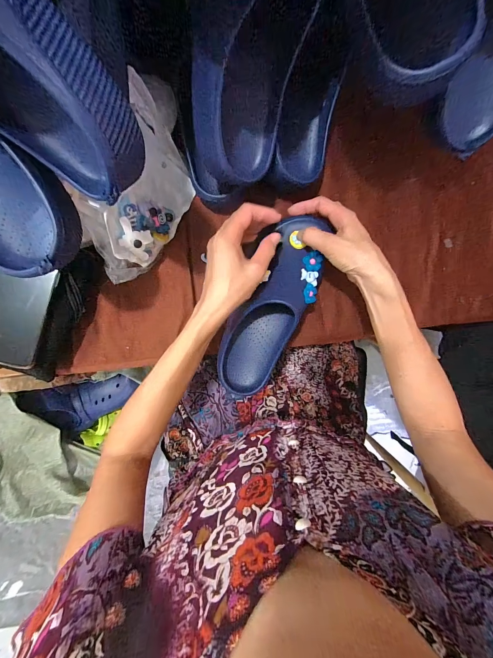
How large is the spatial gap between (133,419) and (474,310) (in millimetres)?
532

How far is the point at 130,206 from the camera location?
32.8 centimetres

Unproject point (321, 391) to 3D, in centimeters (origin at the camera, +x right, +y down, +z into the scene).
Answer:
(13.7, 11.4, 50.0)

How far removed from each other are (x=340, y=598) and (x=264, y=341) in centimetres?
27.8

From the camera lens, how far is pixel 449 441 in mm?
319

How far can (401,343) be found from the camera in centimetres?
33.1

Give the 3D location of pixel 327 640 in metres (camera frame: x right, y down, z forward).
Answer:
(0.043, 0.167, 0.147)

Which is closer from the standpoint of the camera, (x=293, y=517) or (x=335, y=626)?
(x=335, y=626)

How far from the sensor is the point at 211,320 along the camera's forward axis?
0.30m

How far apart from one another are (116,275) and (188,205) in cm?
14.2

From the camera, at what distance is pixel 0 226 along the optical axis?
0.816ft

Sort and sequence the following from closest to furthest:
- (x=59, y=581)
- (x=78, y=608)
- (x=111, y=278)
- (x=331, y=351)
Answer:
(x=78, y=608) → (x=59, y=581) → (x=111, y=278) → (x=331, y=351)

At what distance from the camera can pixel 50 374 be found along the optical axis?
0.39 meters

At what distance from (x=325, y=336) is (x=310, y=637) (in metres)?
0.34

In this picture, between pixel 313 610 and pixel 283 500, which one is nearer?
pixel 313 610

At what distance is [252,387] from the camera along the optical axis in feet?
1.32

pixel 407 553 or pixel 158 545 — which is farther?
pixel 158 545

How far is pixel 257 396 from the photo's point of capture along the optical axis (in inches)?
18.42

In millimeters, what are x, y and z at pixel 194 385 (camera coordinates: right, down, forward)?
(-96, 105, 510)

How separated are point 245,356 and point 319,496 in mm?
203

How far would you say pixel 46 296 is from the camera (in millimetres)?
354

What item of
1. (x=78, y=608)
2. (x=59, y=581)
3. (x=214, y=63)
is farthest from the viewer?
(x=214, y=63)

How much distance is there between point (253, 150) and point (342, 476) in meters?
0.37
